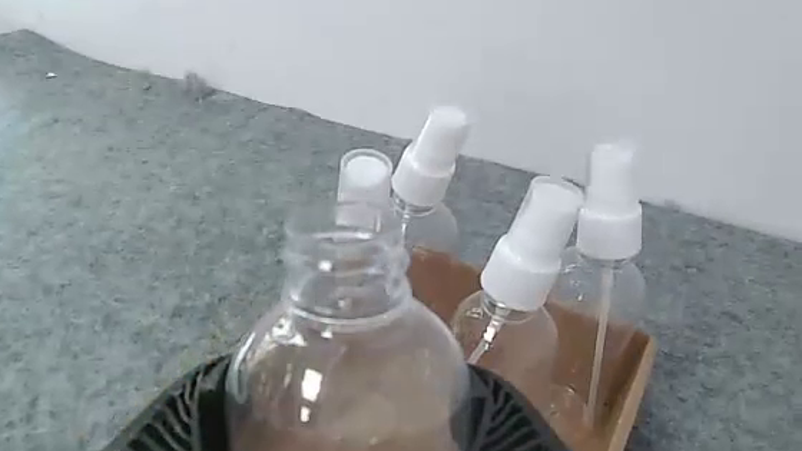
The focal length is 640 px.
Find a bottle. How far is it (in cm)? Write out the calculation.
Pixel: (348, 378)
Opposite edges: (226, 395), (467, 395)
Span in pixels = 467 - 226 = 241 px
Physical span ≈ 4.3 cm
Distance from the camera = focal length · physical span / span in pixels = 640 · 4.3 / 241 = 11.4 cm
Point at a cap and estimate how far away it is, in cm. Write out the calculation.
Pixel: (523, 265)
Opposite edges: (504, 304), (566, 181)
Span in pixels = √((566 - 504)² + (304 - 181)²) = 138 px
Physical span ≈ 4.7 cm
Distance from the camera = focal length · physical span / span in pixels = 640 · 4.7 / 138 = 21.8 cm
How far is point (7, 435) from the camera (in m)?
0.302
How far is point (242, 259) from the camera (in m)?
0.404
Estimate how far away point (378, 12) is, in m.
0.471
